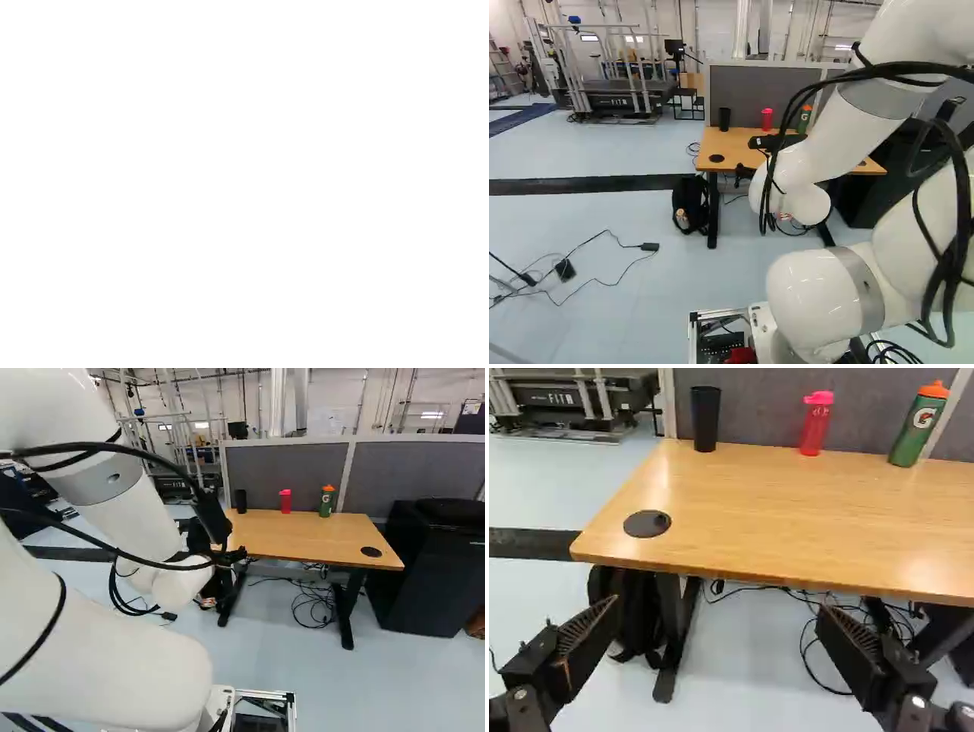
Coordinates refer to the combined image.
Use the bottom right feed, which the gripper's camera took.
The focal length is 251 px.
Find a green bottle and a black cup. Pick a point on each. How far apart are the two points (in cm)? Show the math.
Green bottle: at (917, 429), depth ≈ 66.8 cm
Black cup: at (705, 418), depth ≈ 70.2 cm
Difference across the image ≈ 57.8 cm
Depth difference = 70.2 − 66.8 = 3.4 cm
Total distance = √(difference across the image² + depth difference²) = √(57.8² + 3.4²) = 57.9 cm
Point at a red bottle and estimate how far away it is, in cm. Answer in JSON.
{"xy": [817, 423], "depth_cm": 72.0}
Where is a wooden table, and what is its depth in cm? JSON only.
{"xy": [793, 511], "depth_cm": 54.9}
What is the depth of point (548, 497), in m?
1.824
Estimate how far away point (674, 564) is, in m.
0.412
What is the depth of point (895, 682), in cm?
10.9
